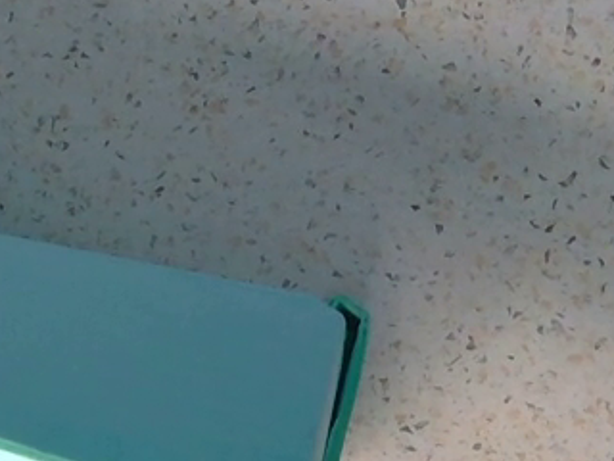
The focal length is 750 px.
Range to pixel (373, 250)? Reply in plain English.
Estimated at 0.206 m.

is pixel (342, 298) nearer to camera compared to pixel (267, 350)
no

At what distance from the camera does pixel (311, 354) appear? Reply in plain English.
I'd say 0.095 m.

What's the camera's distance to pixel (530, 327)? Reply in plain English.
Pixel (530, 327) sits about 0.201 m away.

